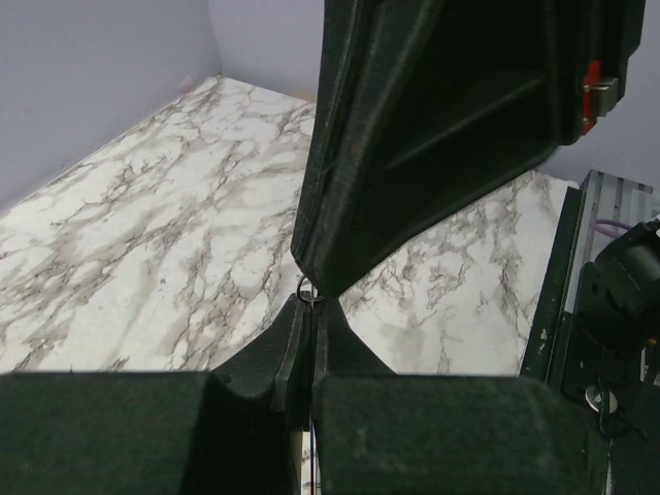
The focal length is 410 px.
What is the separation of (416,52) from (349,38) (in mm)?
22

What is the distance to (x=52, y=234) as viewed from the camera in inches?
21.58

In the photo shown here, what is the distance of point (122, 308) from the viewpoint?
0.47 meters

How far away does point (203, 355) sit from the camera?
437 mm

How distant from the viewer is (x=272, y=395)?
0.06 meters

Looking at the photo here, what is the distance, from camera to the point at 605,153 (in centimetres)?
61.6

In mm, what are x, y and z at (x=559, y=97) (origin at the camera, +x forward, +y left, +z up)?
(109, -61, 42)

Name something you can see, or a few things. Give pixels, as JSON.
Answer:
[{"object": "keyring", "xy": [307, 293]}]

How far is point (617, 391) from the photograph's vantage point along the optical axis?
41.2cm

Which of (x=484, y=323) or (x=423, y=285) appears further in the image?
(x=423, y=285)

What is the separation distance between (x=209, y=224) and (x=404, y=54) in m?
0.51

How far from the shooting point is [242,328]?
1.506 feet

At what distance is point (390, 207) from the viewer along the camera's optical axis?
0.11m

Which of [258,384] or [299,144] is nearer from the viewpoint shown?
[258,384]

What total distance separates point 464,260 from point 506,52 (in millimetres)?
448

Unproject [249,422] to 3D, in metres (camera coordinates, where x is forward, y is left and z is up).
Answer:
(0.047, 0.010, -0.020)

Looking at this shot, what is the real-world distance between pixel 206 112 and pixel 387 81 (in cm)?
73.7

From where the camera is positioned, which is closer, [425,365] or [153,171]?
[425,365]
